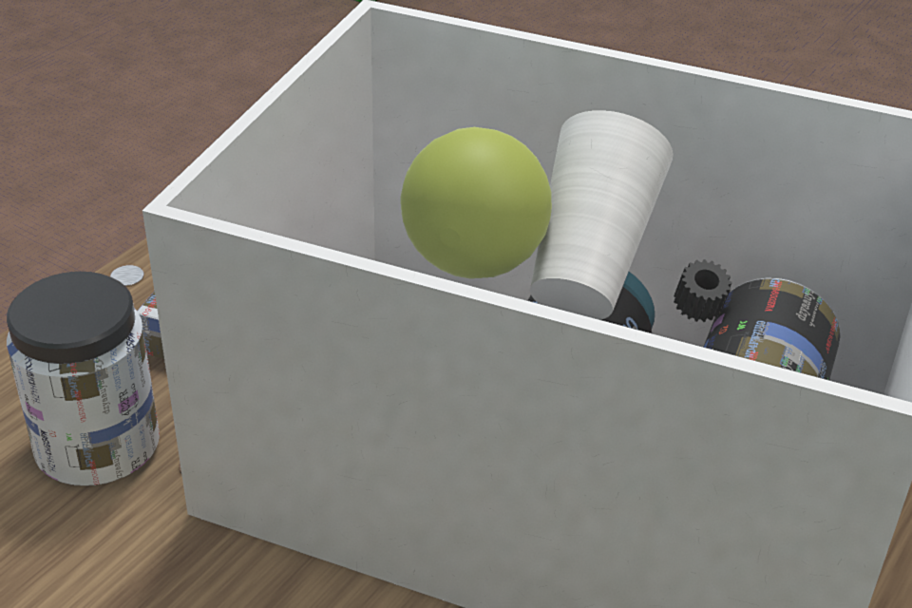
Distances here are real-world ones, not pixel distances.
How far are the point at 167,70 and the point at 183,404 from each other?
2.43 meters

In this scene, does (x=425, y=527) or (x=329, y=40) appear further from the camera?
(x=329, y=40)

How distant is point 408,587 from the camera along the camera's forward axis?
2.453 feet

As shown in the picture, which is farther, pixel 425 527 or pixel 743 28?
pixel 743 28

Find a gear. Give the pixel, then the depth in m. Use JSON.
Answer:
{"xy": [702, 291], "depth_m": 0.760}

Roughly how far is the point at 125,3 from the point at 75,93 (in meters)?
0.46

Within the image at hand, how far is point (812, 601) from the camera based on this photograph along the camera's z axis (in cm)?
63.3

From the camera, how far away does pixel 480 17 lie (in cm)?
328.3

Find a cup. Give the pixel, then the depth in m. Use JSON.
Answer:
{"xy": [598, 210], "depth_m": 0.704}

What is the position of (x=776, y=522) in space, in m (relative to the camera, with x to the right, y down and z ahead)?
(0.149, 0.101, 0.612)

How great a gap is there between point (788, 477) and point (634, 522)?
0.09 m

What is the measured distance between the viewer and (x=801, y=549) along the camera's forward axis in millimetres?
616

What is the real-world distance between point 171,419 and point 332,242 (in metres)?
0.15

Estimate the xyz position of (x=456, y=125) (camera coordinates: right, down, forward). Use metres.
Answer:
(0.000, -0.117, 0.861)

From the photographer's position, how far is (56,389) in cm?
75.0

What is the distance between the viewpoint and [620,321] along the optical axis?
743 mm

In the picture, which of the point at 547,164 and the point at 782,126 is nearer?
the point at 782,126

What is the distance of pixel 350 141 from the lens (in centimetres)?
85.7

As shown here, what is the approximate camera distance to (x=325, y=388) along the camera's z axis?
67.6cm
